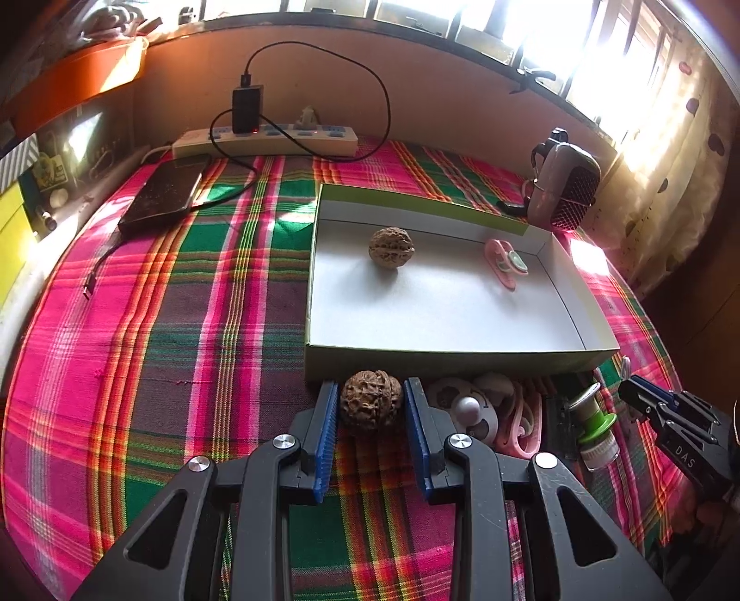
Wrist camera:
pixel (426, 161) z distance from camera: 398 mm
pixel (231, 240) depth: 198 mm
pixel (514, 211) distance from pixel (224, 118): 462 mm
dist pixel (388, 209) to pixel (155, 353): 203 mm
pixel (224, 118) z-depth: 327 mm
pixel (231, 240)–pixel (256, 153) distance: 189 mm
pixel (388, 209) depth: 227 mm
